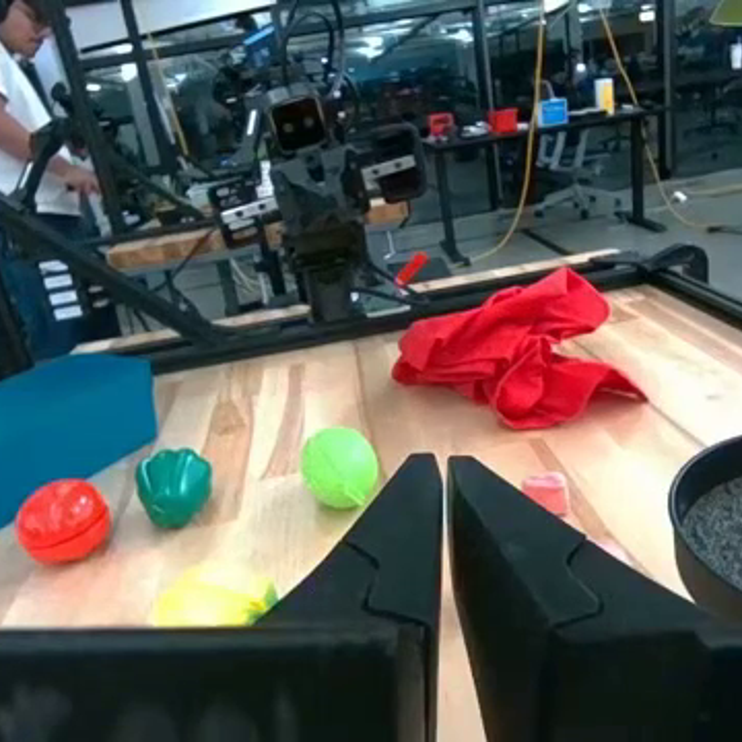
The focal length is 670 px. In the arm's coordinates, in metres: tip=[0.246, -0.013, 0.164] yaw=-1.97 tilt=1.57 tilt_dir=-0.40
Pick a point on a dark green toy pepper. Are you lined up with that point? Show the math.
Dark green toy pepper: pixel (176, 475)
Going straight down, the gripper lands: below the picture
Error right in the picture ≈ -0.180 m
Error up in the picture ≈ 0.298 m
Picture right, in the arm's axes = (cos(yaw), sin(yaw)) = (cos(-1.97), sin(-1.97)) = (-0.389, -0.921)
Picture up, in the arm's axes = (-sin(yaw), cos(yaw)) = (0.921, -0.389)
Move = error right * picture right + error up * picture up = -0.180 * (-0.389, -0.921) + 0.298 * (0.921, -0.389) = (0.344, 0.050) m
Target = tip + move = (0.246, -0.013) + (0.344, 0.050) = (0.590, 0.037) m
Distance to move = sqrt(0.344^2 + 0.050^2) = 0.348 m
Lined up (within 0.02 m)? 0.348 >= 0.02, so no
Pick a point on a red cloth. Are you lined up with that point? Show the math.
Red cloth: pixel (477, 351)
Going straight down, the gripper lands: below the picture
Error right in the picture ≈ 0.035 m
Error up in the picture ≈ 0.406 m
Picture right, in the arm's axes = (cos(yaw), sin(yaw)) = (cos(-1.97), sin(-1.97)) = (-0.389, -0.921)
Picture up, in the arm's axes = (-sin(yaw), cos(yaw)) = (0.921, -0.389)
Move = error right * picture right + error up * picture up = 0.035 * (-0.389, -0.921) + 0.406 * (0.921, -0.389) = (0.360, -0.190) m
Target = tip + move = (0.246, -0.013) + (0.360, -0.190) = (0.606, -0.203) m
Distance to move = sqrt(0.360^2 + (-0.190)^2) = 0.407 m
Lined up (within 0.02 m)? 0.407 >= 0.02, so no
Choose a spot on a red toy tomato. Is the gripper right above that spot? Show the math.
Red toy tomato: pixel (60, 524)
Going straight down, the gripper lands: below the picture
Error right in the picture ≈ -0.244 m
Error up in the picture ≈ 0.260 m
Picture right, in the arm's axes = (cos(yaw), sin(yaw)) = (cos(-1.97), sin(-1.97)) = (-0.389, -0.921)
Picture up, in the arm's axes = (-sin(yaw), cos(yaw)) = (0.921, -0.389)
Move = error right * picture right + error up * picture up = -0.244 * (-0.389, -0.921) + 0.260 * (0.921, -0.389) = (0.334, 0.124) m
Target = tip + move = (0.246, -0.013) + (0.334, 0.124) = (0.580, 0.111) m
Distance to move = sqrt(0.334^2 + 0.124^2) = 0.356 m
Lined up (within 0.02 m)? 0.356 >= 0.02, so no
